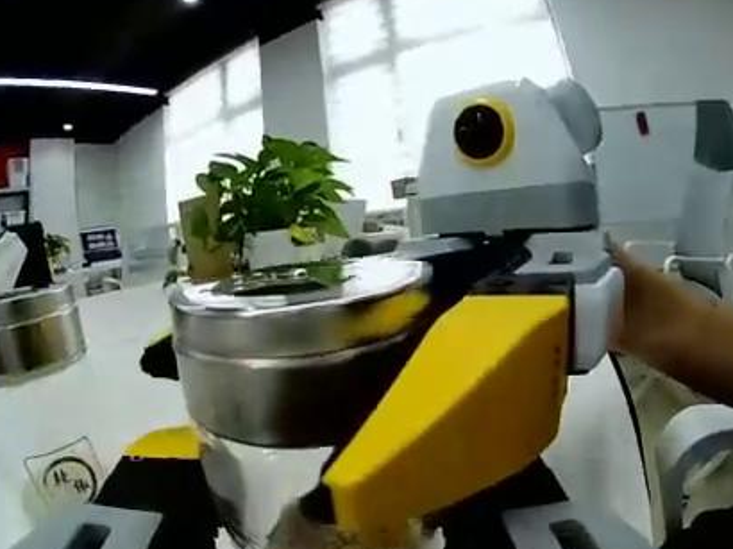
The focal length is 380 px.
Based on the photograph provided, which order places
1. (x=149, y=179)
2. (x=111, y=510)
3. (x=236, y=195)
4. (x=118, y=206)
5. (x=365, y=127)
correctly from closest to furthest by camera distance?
(x=111, y=510) < (x=236, y=195) < (x=365, y=127) < (x=149, y=179) < (x=118, y=206)

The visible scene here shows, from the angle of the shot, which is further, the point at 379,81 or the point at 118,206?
the point at 118,206

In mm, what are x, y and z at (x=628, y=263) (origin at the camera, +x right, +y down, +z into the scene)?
(140, -4, 165)

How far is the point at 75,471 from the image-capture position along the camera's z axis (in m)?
0.082

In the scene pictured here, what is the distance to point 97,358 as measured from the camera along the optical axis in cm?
37.3

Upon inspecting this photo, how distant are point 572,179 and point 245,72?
358.0 cm

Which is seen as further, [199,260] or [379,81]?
[379,81]

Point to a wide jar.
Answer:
(16, 333)

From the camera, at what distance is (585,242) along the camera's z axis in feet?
0.349

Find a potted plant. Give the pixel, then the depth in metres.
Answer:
(267,199), 0.813 metres

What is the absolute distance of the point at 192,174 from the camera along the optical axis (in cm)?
352.9

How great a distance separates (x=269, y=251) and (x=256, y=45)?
2955mm

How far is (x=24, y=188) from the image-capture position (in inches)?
121.95

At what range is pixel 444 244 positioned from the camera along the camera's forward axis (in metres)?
0.158

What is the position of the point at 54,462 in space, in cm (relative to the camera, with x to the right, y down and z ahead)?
(-9.6, 6.1, 7.6)

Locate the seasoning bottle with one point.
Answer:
(324, 458)

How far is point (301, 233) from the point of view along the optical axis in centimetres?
85.1

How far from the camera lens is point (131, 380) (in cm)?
31.5

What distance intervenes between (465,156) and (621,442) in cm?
18.1

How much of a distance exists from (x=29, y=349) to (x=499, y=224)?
17.2 centimetres
